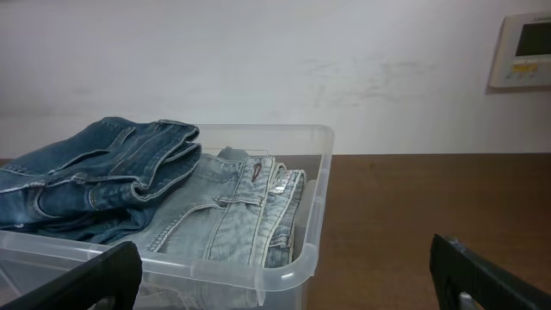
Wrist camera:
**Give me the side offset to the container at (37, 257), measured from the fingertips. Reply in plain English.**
I need to move sideways to line up with the container at (37, 257), and the move is 18.8 cm left.

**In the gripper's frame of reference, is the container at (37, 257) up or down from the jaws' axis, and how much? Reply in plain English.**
In the gripper's own frame, the vertical correction needed to align with the container at (37, 257) is 9.5 cm down.

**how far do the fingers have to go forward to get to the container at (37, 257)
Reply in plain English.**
The remaining forward travel before the fingers are even with the container at (37, 257) is 9.3 cm.

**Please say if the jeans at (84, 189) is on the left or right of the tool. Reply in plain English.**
For alignment with the jeans at (84, 189), the direction of travel is left.

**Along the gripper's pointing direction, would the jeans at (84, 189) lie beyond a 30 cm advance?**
no

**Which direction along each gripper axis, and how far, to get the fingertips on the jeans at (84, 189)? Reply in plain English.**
In the end effector's own frame, reaching the jeans at (84, 189) takes a move of 16.8 cm left, 5.9 cm down and 13.8 cm forward.

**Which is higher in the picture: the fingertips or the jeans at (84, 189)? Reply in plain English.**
The jeans at (84, 189) is higher in the picture.

